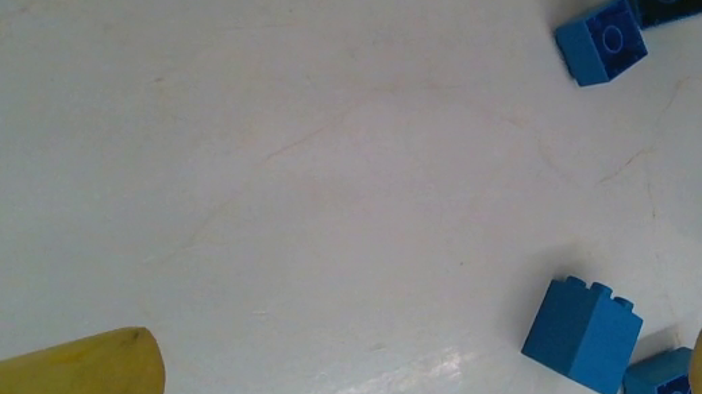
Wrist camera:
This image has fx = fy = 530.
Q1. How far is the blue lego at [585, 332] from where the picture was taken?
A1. 226 millimetres

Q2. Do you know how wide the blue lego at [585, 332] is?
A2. 43 millimetres

